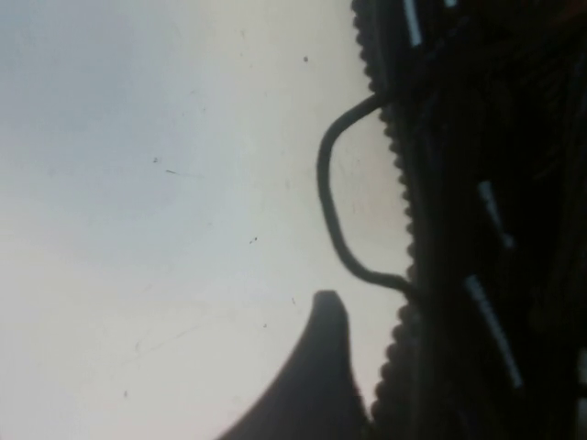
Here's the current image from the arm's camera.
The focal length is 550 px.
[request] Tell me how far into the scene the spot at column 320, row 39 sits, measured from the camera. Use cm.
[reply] approximately 38.3 centimeters
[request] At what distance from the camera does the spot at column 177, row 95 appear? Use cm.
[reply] approximately 35.5 centimeters
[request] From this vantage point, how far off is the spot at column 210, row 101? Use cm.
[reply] approximately 35.9 centimeters
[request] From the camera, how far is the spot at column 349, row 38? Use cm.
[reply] approximately 38.8 centimeters
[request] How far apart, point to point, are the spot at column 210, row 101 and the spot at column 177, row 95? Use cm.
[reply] approximately 2.1 centimeters
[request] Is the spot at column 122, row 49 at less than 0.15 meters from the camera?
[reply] no
